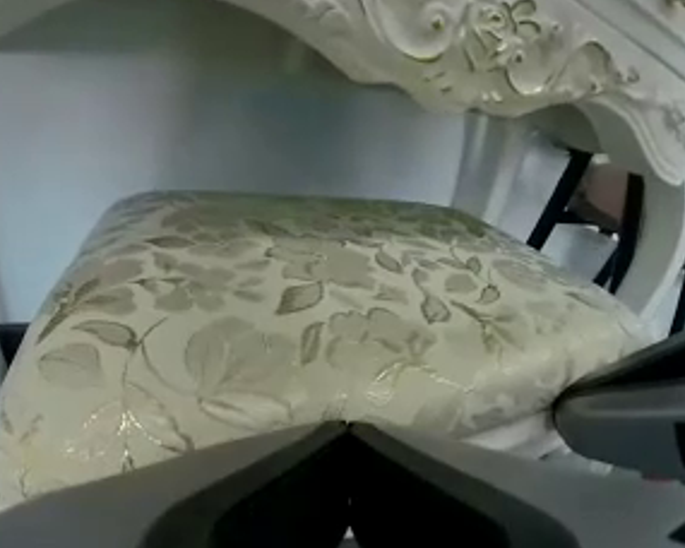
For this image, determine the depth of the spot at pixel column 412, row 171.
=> Around 698 mm.
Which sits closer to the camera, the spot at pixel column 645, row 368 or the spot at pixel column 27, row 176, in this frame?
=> Pretty sure it's the spot at pixel column 645, row 368.
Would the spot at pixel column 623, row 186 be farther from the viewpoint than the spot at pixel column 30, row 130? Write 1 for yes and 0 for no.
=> 1
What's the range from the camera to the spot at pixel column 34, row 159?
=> It's about 422 mm away.
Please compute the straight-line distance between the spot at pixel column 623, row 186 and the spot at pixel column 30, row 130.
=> That's roughly 938 mm.
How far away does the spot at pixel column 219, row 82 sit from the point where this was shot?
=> Somewhere near 482 mm.
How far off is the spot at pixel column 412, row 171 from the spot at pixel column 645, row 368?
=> About 626 mm apart.
